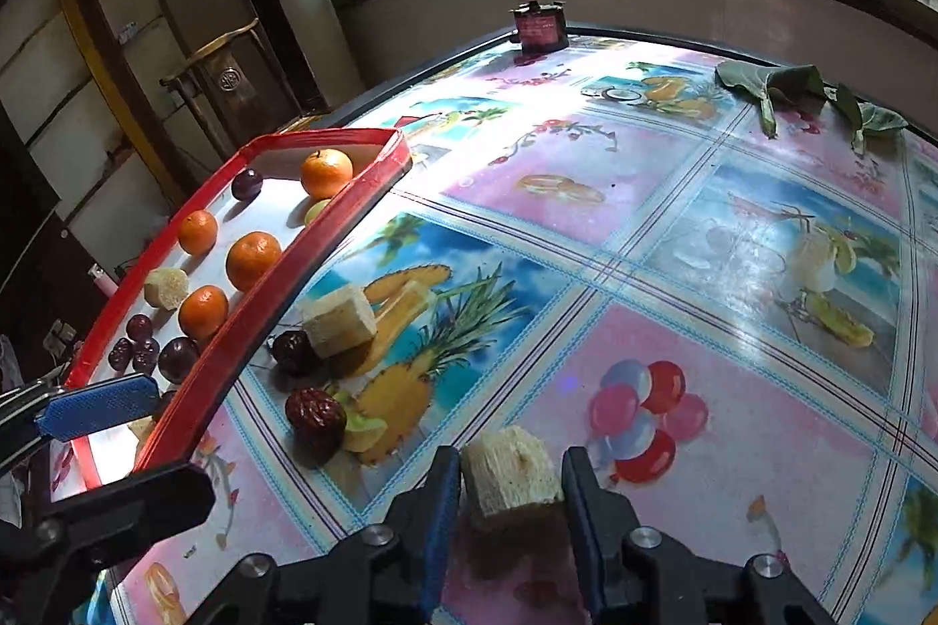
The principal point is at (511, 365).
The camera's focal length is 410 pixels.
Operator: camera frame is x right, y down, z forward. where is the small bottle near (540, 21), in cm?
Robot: (3.6, -37.4, 34.3)
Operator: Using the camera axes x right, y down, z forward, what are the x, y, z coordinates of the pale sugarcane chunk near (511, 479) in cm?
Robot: (0.1, 3.2, 10.6)
